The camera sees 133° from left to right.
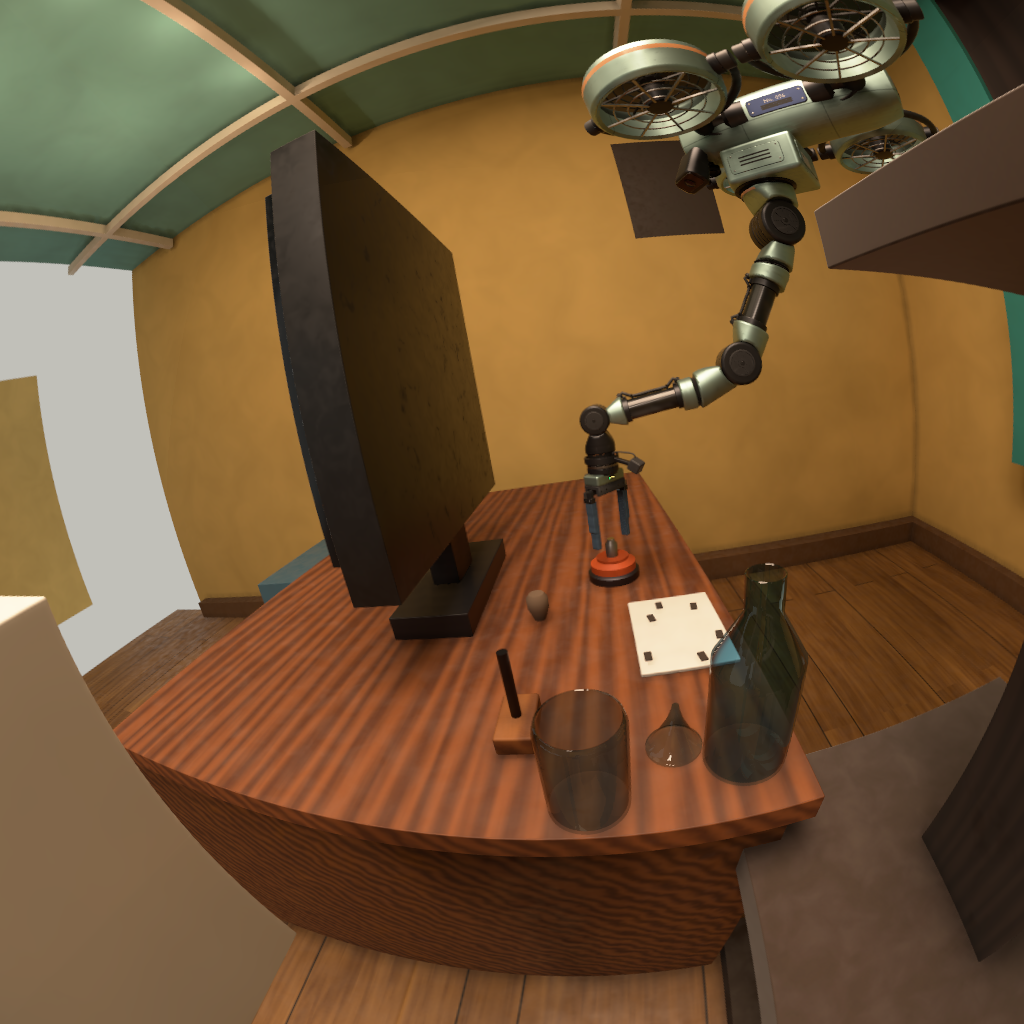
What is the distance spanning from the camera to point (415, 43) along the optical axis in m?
1.118

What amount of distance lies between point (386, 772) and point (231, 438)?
2.805m

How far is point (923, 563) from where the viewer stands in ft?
5.590

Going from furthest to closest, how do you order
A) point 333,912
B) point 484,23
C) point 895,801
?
point 484,23 → point 333,912 → point 895,801

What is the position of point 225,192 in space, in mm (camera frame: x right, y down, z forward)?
(-1903, -2122, 1930)

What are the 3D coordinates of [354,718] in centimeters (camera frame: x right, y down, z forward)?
(-23.9, 31.3, 58.8)

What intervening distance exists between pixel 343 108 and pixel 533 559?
2557mm

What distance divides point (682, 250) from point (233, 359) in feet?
9.063

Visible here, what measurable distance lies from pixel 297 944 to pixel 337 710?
2.786 feet

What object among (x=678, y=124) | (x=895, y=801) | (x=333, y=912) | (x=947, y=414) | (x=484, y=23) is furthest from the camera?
(x=947, y=414)

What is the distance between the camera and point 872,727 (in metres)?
0.971

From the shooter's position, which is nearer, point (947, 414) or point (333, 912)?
point (333, 912)

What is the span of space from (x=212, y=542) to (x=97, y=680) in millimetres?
1444

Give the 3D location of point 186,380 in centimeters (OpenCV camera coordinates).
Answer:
(-233.3, -94.2, 245.3)

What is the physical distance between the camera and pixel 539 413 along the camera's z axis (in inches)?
87.30

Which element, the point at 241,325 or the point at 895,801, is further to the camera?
the point at 241,325

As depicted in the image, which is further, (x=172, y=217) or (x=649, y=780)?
(x=172, y=217)

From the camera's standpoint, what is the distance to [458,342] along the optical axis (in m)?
1.067

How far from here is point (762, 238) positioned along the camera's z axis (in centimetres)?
62.5

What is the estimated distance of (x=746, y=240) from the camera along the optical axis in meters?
1.779

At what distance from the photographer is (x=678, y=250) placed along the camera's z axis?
1864mm

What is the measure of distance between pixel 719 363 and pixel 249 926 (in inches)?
37.51

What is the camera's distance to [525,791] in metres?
0.422
